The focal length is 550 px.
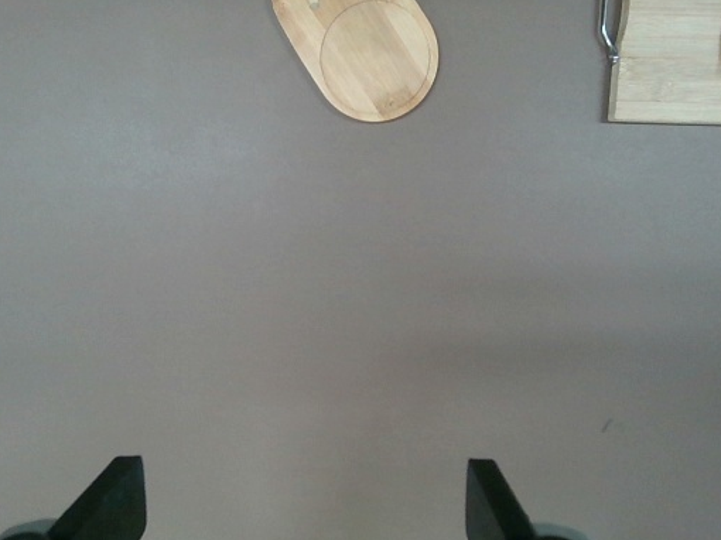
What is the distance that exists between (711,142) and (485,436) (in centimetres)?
42.7

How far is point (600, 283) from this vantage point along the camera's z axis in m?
0.651

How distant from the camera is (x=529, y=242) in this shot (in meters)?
0.642

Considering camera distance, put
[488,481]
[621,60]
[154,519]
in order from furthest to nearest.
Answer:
1. [154,519]
2. [621,60]
3. [488,481]

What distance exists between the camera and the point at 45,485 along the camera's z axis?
2.162 ft

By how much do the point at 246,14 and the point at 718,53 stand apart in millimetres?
514

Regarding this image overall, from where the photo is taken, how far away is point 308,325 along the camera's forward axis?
645mm

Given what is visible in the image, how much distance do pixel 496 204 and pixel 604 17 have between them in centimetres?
23.0

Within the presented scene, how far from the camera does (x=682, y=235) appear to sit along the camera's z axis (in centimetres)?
64.7

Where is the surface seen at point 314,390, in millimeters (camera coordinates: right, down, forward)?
(-56, 146, 655)

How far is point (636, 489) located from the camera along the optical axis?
0.683 m

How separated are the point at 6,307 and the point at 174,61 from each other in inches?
13.82

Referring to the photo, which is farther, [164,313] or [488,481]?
[164,313]

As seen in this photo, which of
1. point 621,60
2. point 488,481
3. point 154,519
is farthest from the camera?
point 154,519

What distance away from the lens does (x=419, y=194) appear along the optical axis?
2.072 ft

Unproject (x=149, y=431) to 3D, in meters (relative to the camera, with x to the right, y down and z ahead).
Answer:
(-0.259, 0.198, 0.655)

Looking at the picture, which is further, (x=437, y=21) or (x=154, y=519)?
(x=154, y=519)

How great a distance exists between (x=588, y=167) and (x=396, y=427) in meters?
0.377

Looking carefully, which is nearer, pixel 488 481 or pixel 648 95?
pixel 488 481

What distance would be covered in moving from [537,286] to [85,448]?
1.912ft

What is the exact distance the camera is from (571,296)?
2.137ft

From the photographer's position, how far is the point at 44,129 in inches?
23.97

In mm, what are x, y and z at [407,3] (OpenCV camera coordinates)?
(51, -287, 598)
